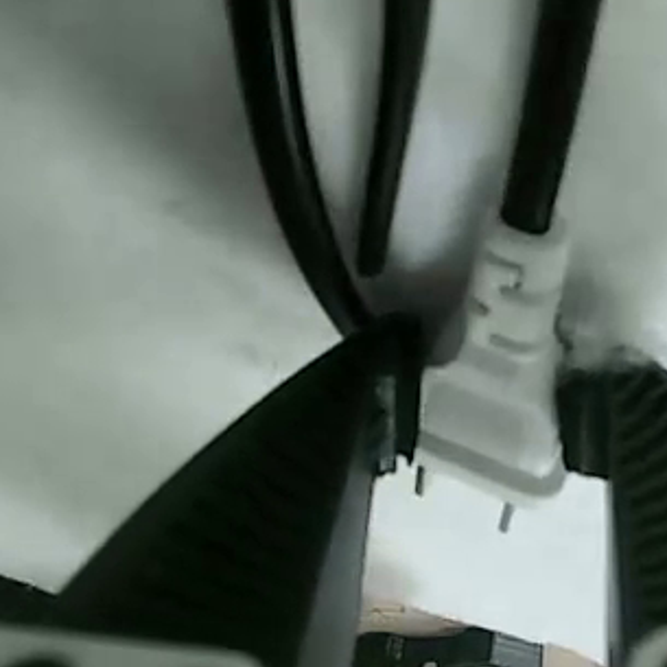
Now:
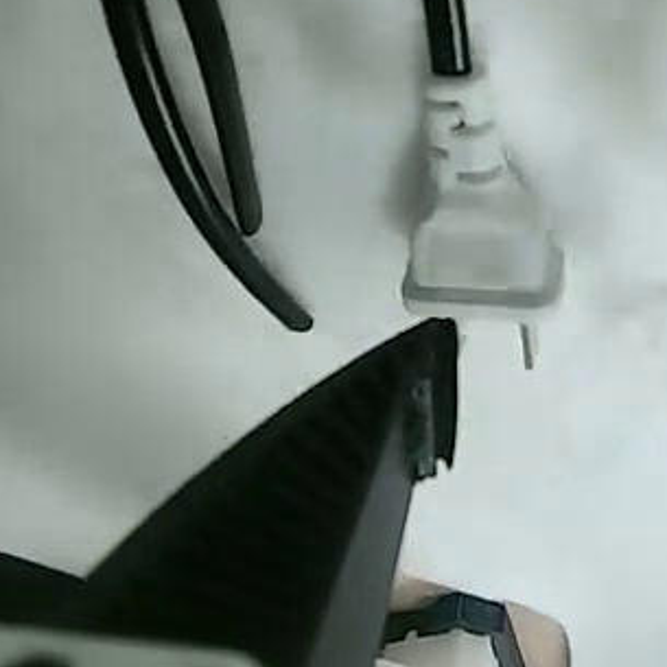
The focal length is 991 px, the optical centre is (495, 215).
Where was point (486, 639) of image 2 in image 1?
out of view
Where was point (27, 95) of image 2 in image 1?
[76, 74]
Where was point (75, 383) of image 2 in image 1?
[76, 407]
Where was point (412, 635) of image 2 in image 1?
out of view
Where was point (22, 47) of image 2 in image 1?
[82, 9]
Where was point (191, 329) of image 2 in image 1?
[247, 367]
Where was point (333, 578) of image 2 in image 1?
on the gripper
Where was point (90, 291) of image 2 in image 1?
[119, 315]
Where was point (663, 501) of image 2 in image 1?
out of view
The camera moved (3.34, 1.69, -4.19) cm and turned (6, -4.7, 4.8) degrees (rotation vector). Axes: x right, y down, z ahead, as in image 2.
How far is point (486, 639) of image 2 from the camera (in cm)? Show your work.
Match in image 1: out of view, so can't triangulate
Estimated depth ≈ 24.6 cm
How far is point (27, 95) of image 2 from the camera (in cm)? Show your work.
Match in image 1: (76, 74)
Lens distortion: small
Without the rotation = (76, 74) rotated by (-6, 4.7, -4.8) degrees = (166, 212)
Disparity in x = 166 − 27 = 139 px
Pixels from centre = 166 − 495 = -329 px
Depth = (focal length × move right − pixels from centre × move ahead) / disparity = (991 × 3.34 − (-329) × (-4.19)) / 139 = (3309.94 − 1378.51) / 139 = 1931.43 / 139 = 13.9 cm
